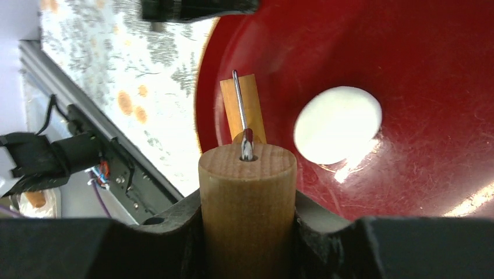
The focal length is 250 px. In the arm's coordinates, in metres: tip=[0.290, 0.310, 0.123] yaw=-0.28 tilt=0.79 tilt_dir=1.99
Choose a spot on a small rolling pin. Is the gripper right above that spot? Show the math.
Small rolling pin: at (247, 175)
Going straight down, the gripper lands at: (307, 136)
Error right in the picture ~ 0.038 m, after correcting for the viewing angle (in raw pixels, the point is left of the landing spot)
Error up in the picture ~ 0.030 m, after correcting for the viewing angle (in raw pixels, the point is below the landing spot)
Picture right, in the arm's axes = (cos(yaw), sin(yaw)) = (cos(-0.28), sin(-0.28)) = (0.961, -0.276)
Picture up, in the arm's axes = (-sin(yaw), cos(yaw)) = (0.276, 0.961)
Move = error right * picture right + error up * picture up = 0.038 * (0.961, -0.276) + 0.030 * (0.276, 0.961) = (0.045, 0.018) m
Target = tip + move = (0.290, 0.310) + (0.045, 0.018) = (0.335, 0.328) m
Distance to move = sqrt(0.045**2 + 0.018**2) = 0.048 m
Lined up (within 0.02 m)? 0.048 >= 0.02, so no
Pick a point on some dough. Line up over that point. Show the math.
Dough: at (340, 117)
Going straight down, the gripper lands at: (307, 136)
Error right in the picture ~ 0.027 m
Error up in the picture ~ 0.020 m
Picture right, in the arm's axes = (cos(yaw), sin(yaw)) = (cos(-0.28), sin(-0.28)) = (0.961, -0.276)
Picture up, in the arm's axes = (-sin(yaw), cos(yaw)) = (0.276, 0.961)
Move = error right * picture right + error up * picture up = 0.027 * (0.961, -0.276) + 0.020 * (0.276, 0.961) = (0.031, 0.012) m
Target = tip + move = (0.290, 0.310) + (0.031, 0.012) = (0.321, 0.322) m
Distance to move = sqrt(0.031**2 + 0.012**2) = 0.033 m
Lined up already (within 0.02 m)? 0.033 >= 0.02, so no
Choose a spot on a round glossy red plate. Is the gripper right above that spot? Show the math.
Round glossy red plate: at (405, 49)
Going straight down, the gripper lands at: (307, 136)
Error right in the picture ~ 0.066 m
Error up in the picture ~ 0.072 m
Picture right, in the arm's axes = (cos(yaw), sin(yaw)) = (cos(-0.28), sin(-0.28)) = (0.961, -0.276)
Picture up, in the arm's axes = (-sin(yaw), cos(yaw)) = (0.276, 0.961)
Move = error right * picture right + error up * picture up = 0.066 * (0.961, -0.276) + 0.072 * (0.276, 0.961) = (0.083, 0.051) m
Target = tip + move = (0.290, 0.310) + (0.083, 0.051) = (0.373, 0.361) m
Distance to move = sqrt(0.083**2 + 0.051**2) = 0.097 m
Lined up (within 0.02 m)? 0.097 >= 0.02, so no
